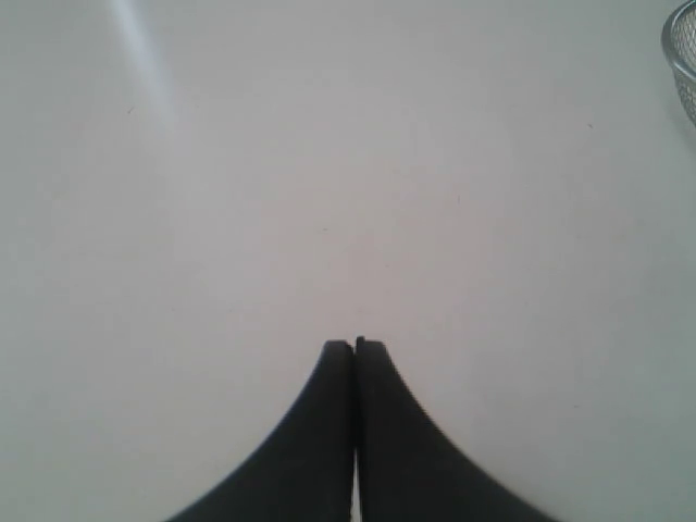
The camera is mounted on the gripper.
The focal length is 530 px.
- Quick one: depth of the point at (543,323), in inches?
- Around 10.2 in
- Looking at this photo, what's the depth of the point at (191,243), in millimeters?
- Around 319 mm
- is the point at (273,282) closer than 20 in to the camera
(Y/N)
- Y
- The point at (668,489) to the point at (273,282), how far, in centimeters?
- Around 19.6 cm
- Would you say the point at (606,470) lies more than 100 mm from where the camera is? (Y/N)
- Y
